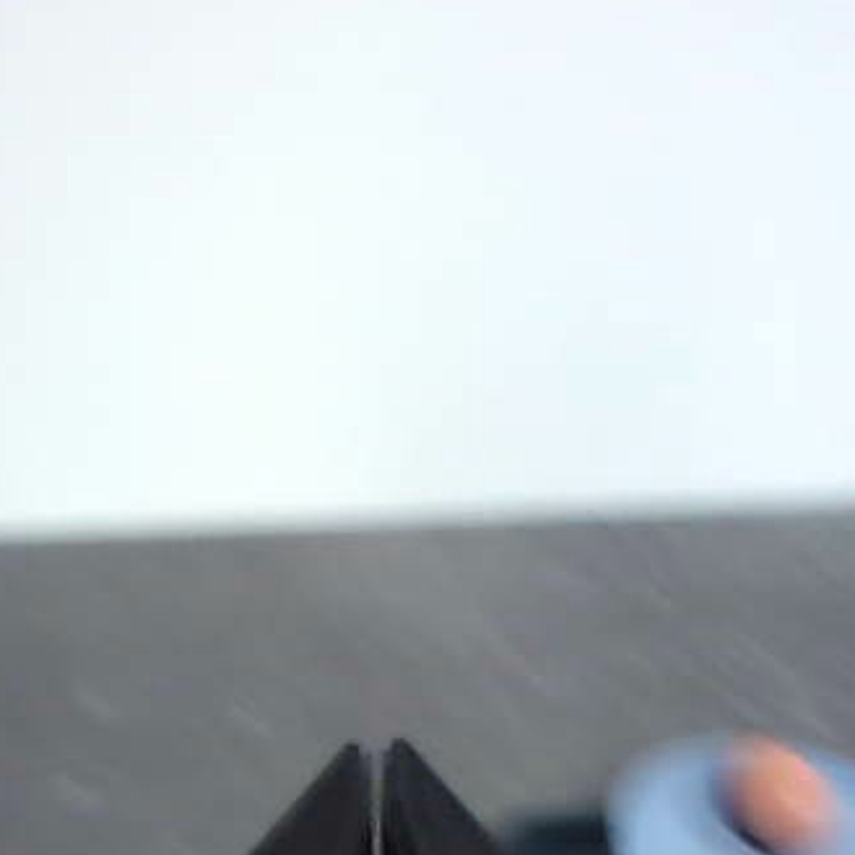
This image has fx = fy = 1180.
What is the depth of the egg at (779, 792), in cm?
59.0
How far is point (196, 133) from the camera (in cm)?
73.7
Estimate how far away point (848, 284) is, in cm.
94.3
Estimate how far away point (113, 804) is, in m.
0.553
